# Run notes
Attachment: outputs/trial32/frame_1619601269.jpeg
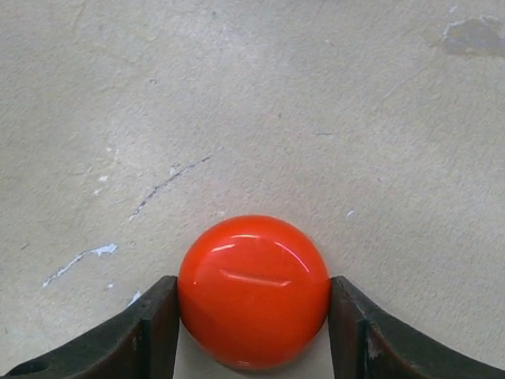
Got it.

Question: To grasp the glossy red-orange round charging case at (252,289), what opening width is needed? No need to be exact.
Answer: approx. 0.05 m

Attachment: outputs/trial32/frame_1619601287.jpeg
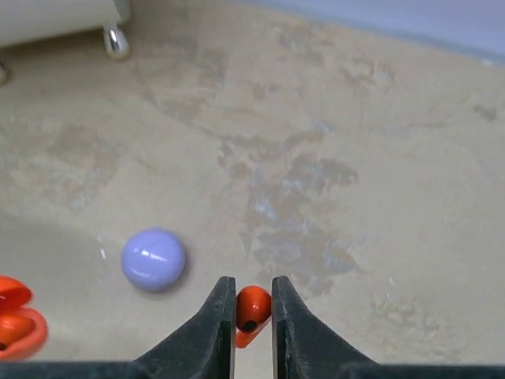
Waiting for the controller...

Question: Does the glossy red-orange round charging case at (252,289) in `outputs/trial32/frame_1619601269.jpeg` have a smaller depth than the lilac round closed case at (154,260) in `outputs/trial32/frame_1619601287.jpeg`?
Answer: yes

